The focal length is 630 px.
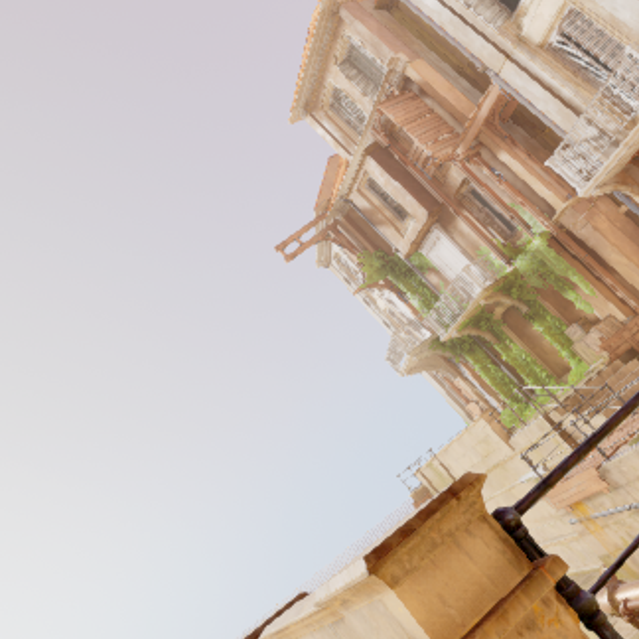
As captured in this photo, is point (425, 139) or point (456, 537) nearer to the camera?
point (456, 537)

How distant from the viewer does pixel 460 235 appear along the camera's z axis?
26.4m

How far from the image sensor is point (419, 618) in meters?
1.92

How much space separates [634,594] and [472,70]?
18.9 metres

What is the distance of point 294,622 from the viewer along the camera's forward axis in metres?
3.02

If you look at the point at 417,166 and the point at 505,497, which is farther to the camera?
the point at 417,166

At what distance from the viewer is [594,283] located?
22608 mm

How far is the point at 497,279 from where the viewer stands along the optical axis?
2594cm

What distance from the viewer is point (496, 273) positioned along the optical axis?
24.8 m

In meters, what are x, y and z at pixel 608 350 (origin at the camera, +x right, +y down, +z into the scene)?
(8.44, 1.00, 19.87)

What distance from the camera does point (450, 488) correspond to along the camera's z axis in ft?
7.06

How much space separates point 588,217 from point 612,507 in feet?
37.7

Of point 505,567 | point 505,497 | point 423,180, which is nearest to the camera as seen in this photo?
point 505,567

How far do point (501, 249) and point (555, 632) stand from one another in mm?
24062

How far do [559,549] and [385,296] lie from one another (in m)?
14.7

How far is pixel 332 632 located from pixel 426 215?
964 inches

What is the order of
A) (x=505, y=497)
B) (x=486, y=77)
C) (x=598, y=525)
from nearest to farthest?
(x=598, y=525) < (x=505, y=497) < (x=486, y=77)

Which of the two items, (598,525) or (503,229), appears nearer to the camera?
(598,525)

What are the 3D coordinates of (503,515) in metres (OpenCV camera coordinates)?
(0.64, 0.71, 2.30)

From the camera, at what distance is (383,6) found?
26.1 metres

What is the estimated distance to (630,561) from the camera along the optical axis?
528 inches

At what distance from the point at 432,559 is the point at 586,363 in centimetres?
2320

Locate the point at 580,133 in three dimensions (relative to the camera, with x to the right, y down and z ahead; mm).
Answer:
(5721, -4094, 15182)
